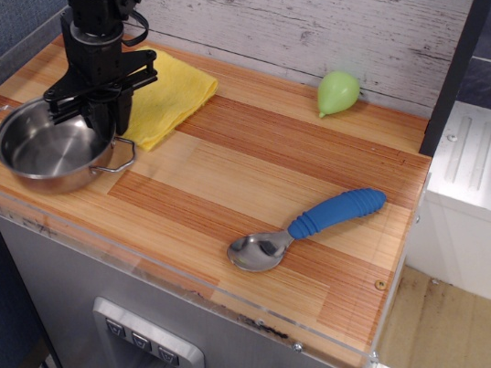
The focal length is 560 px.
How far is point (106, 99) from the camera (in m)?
0.47
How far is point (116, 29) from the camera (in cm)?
41.8
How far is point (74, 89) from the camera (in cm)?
43.7
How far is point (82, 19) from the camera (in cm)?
40.6
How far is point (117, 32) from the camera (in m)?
0.42
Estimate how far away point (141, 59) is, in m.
0.47
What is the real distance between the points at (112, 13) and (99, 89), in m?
0.08
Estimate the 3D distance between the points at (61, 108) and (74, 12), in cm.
8.2
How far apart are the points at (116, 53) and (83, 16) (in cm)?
4.2
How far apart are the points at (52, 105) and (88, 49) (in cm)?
5.5
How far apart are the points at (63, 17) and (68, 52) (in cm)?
3.3
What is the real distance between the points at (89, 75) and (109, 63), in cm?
1.9
